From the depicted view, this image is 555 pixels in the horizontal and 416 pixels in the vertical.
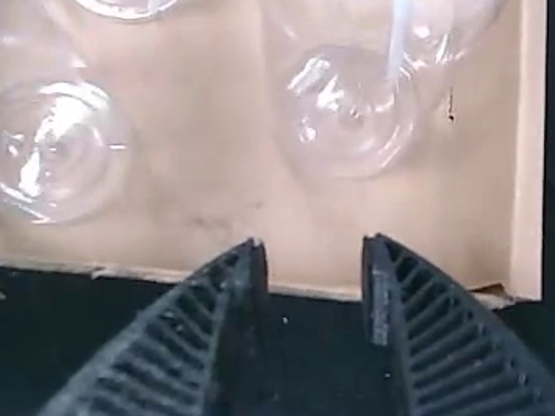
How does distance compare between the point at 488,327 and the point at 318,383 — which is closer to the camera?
the point at 488,327

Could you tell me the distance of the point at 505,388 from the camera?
0.093m

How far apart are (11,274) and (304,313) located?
0.242ft

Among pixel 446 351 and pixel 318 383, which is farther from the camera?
pixel 318 383

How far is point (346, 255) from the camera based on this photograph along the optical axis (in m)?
0.184

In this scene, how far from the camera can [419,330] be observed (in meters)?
0.106

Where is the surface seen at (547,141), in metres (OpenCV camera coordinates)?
(0.073, -0.018, 0.186)

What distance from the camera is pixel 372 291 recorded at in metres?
0.123

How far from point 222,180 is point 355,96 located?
0.042 metres

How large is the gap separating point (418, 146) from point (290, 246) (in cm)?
4.3

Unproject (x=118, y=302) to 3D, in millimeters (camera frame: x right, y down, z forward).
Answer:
(-40, 24, 184)

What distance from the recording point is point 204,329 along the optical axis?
10.8 cm

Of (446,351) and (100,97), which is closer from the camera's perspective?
(446,351)

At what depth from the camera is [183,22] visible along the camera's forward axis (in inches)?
7.69

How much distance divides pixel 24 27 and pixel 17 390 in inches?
3.69

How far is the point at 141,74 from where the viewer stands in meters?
0.193

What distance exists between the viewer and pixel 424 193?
185 mm

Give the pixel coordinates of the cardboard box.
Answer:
(530, 39)
